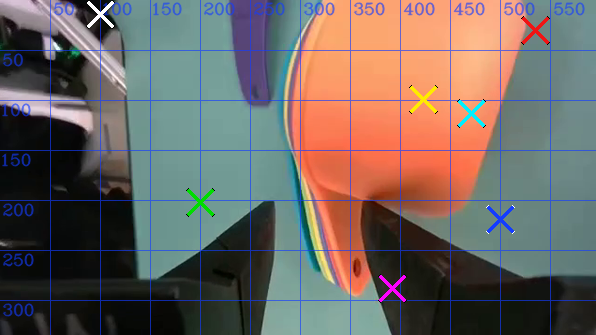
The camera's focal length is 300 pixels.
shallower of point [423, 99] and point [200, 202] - Point [423, 99].
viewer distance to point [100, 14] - 39 cm.
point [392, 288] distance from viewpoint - 8 cm.
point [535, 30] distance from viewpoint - 12 cm.
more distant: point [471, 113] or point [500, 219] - Point [500, 219].
